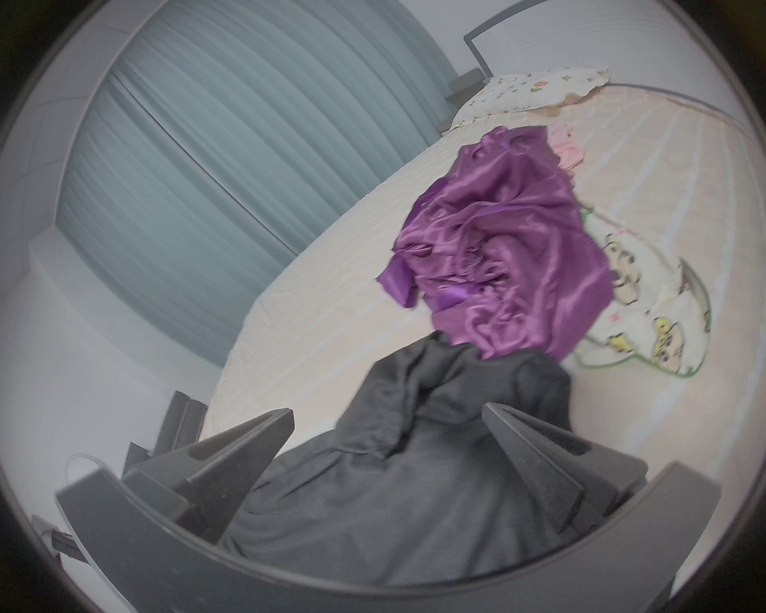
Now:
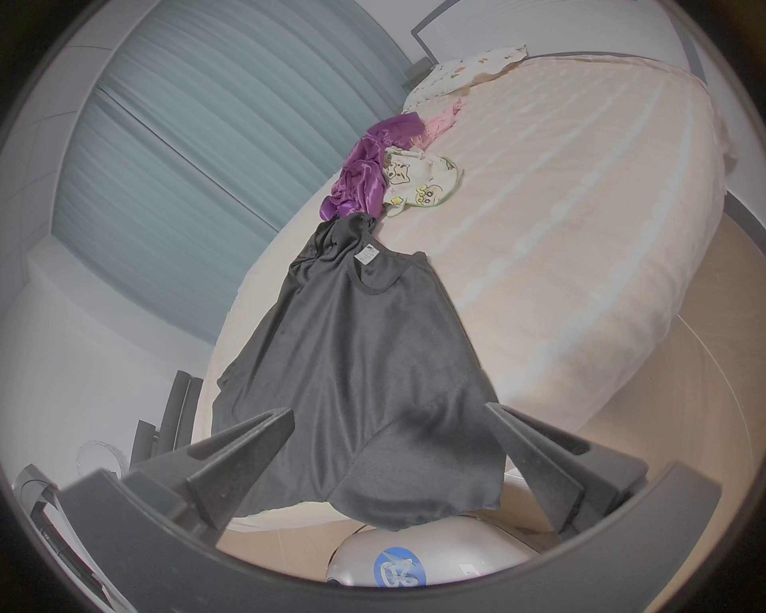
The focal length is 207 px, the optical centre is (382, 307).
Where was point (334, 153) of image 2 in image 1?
[366, 169]
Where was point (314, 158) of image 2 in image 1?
[343, 173]
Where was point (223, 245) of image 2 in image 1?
[232, 263]
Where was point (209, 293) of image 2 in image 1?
[214, 312]
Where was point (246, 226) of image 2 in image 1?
[259, 244]
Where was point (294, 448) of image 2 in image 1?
out of view
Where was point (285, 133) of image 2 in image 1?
[311, 141]
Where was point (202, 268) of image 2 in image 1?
[208, 285]
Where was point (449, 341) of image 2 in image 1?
out of view
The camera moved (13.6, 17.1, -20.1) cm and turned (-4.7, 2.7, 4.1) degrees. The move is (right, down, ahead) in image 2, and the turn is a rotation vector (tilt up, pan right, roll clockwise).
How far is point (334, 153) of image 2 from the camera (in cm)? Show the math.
Match in image 1: (366, 169)
Lens distortion: too large to triangulate
Depth by eye ≈ 130.5 cm
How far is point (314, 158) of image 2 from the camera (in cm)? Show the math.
Match in image 1: (343, 173)
Lens distortion: too large to triangulate
Depth by eye ≈ 128.5 cm
